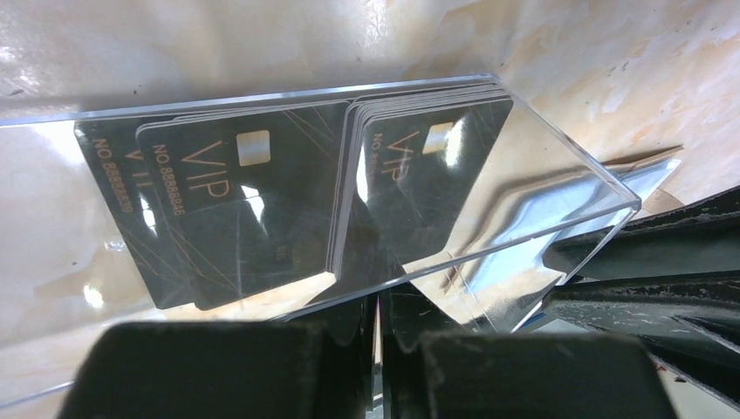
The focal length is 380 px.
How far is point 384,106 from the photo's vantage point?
0.352 feet

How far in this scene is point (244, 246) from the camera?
12.5 cm

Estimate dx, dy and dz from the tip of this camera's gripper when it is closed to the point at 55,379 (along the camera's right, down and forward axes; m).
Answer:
(-0.135, 0.052, 0.007)

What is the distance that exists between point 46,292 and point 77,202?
43mm

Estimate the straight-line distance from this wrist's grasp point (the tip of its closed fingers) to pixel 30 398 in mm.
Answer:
161

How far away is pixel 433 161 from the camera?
0.399 feet

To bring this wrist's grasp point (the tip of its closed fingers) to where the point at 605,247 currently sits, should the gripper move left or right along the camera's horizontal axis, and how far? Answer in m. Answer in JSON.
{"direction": "right", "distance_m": 0.076}

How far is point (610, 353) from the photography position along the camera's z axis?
3.2 centimetres

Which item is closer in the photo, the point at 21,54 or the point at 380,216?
the point at 21,54

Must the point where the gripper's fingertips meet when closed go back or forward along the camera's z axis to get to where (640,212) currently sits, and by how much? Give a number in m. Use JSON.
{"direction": "forward", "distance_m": 0.172}

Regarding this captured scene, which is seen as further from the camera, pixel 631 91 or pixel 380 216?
pixel 631 91

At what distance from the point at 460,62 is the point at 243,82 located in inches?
2.62

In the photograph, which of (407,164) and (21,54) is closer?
(21,54)

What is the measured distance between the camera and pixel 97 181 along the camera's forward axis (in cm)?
9.7

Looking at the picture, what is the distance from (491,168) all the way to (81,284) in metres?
0.142

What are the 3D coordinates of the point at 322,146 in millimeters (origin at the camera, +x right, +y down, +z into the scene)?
(-15, -18, 108)

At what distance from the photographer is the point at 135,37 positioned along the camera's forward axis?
0.256 feet

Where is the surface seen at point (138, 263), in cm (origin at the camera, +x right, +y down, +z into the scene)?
(-7.8, 1.8, 12.3)

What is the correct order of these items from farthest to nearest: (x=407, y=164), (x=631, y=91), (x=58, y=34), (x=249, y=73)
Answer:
(x=631, y=91) → (x=407, y=164) → (x=249, y=73) → (x=58, y=34)

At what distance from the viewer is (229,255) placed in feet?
0.412

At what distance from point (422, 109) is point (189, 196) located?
0.070 meters

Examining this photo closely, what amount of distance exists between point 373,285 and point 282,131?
0.048m

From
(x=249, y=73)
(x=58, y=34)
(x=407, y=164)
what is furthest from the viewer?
(x=407, y=164)

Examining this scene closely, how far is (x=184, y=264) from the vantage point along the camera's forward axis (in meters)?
0.124

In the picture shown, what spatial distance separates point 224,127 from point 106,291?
0.270ft

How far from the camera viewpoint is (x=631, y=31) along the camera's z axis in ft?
0.464

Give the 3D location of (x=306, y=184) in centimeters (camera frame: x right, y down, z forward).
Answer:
(-2.1, -0.8, 11.5)
